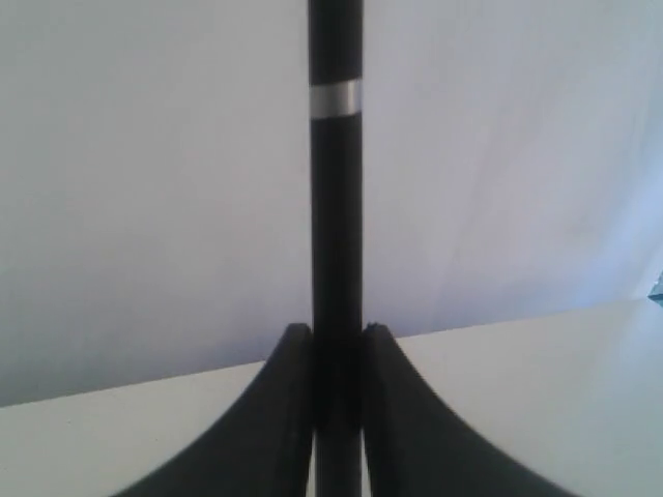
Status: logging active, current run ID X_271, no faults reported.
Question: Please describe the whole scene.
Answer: A black pole with a silver band near its top runs up and down through the middle of the view. Two dark gripper fingers reach in from the bottom, one on each side of it. Behind them are a plain pale surface and a whitish-grey backdrop.

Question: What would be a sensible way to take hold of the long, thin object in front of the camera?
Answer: Grip it firmly around its sides.

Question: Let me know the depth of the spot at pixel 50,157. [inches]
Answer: Approx. 14.8 in.

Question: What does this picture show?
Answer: It shows a dark upright rod with a lighter band, seen between two dark gripper fingers against a plain pale background.

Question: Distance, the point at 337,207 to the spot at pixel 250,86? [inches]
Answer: Approx. 13.2 in.

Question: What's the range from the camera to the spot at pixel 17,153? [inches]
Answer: Approx. 14.3 in.

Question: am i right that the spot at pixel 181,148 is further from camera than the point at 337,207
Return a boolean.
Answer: True

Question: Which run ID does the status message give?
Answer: X_271

